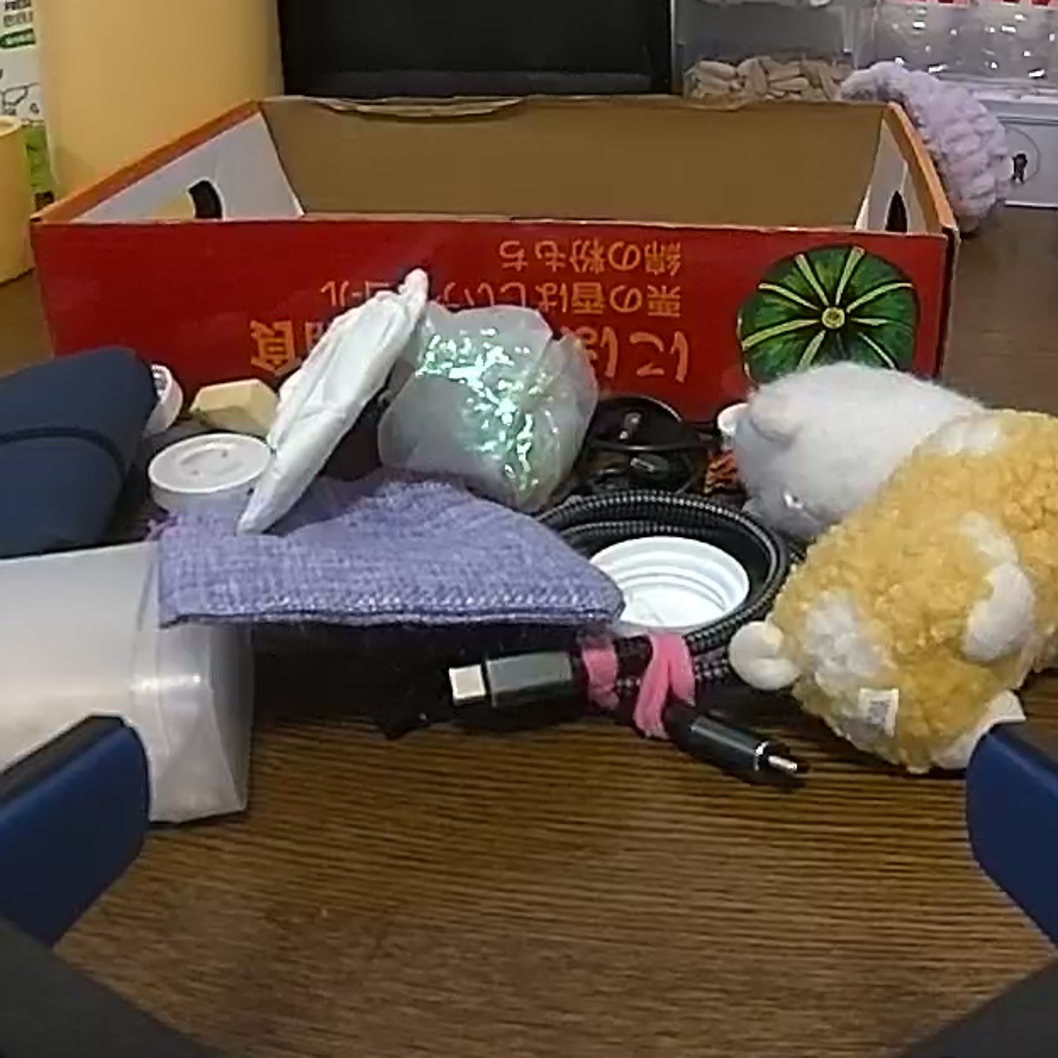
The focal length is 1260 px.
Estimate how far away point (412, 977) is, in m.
0.215
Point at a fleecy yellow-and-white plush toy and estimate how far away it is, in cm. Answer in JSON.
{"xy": [952, 584], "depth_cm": 24.2}
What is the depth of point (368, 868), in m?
0.241
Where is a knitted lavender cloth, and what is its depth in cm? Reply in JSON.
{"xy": [375, 558], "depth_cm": 26.1}
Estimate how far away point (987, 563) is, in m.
0.243
